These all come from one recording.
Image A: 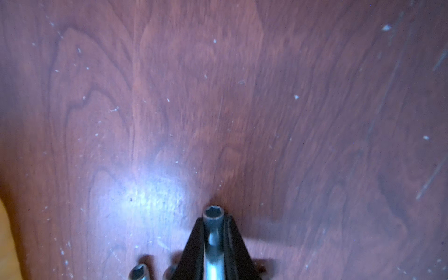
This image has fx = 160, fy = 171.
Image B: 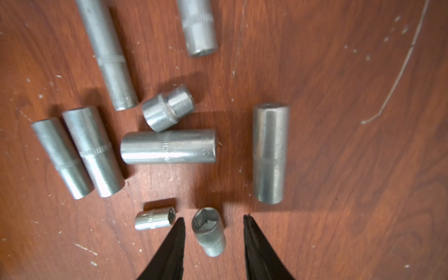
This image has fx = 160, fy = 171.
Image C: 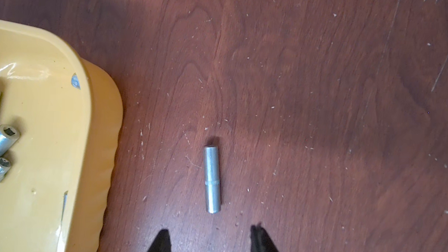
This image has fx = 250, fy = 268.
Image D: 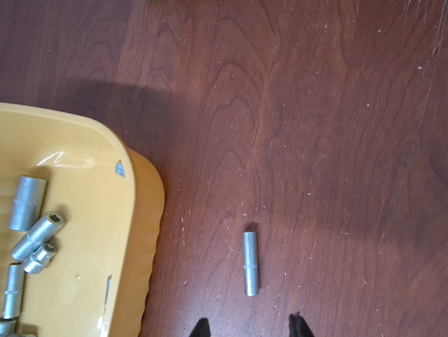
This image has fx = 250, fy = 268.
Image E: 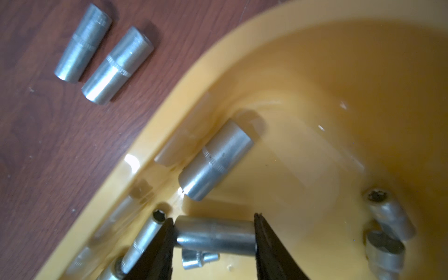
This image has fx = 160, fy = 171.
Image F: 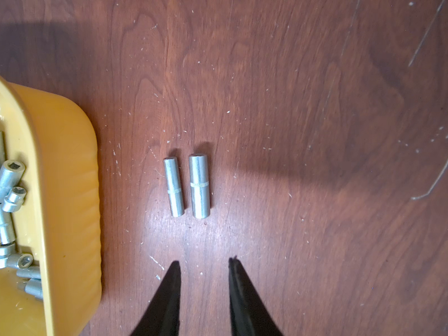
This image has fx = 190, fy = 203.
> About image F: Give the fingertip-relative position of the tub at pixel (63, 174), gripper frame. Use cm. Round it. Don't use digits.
left: eleven centimetres, then up: two centimetres, then forward: six centimetres
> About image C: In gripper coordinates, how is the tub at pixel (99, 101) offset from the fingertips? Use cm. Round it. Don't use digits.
left: eight centimetres, then up: two centimetres, then forward: eight centimetres
